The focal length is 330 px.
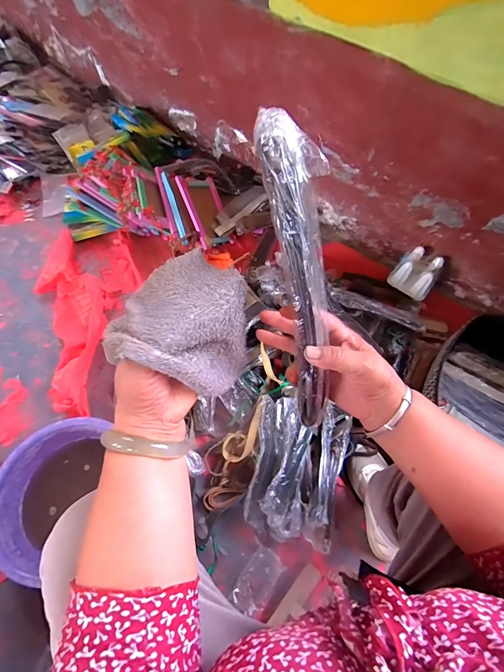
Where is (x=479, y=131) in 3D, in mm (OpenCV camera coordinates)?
(509, -457, 743)

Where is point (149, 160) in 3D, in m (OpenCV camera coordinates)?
(-0.385, -0.658, 1.246)

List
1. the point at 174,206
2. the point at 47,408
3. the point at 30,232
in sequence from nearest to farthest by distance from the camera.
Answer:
the point at 47,408
the point at 174,206
the point at 30,232

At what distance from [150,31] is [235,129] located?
41.1 cm

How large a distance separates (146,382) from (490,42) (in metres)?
0.958

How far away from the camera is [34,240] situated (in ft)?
3.631

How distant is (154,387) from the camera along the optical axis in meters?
0.258

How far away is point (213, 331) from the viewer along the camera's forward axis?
272 mm

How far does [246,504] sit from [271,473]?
0.081 m

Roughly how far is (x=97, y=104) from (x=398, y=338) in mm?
1538

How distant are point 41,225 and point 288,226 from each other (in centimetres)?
118.9

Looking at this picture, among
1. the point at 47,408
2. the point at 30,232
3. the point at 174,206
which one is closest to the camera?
the point at 47,408

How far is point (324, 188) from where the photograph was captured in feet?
3.559

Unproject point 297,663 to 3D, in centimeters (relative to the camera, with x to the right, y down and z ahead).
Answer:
(3.1, 22.5, 22.9)

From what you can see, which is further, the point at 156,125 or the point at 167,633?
the point at 156,125

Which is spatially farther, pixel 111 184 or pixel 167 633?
pixel 111 184

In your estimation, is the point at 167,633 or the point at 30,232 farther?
the point at 30,232

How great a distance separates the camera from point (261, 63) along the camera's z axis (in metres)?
0.931

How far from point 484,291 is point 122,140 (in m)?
1.290

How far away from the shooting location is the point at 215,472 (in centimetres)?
76.7

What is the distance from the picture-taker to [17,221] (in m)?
1.142

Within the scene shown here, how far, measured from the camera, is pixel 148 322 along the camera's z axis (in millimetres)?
253

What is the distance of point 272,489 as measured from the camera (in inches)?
26.39
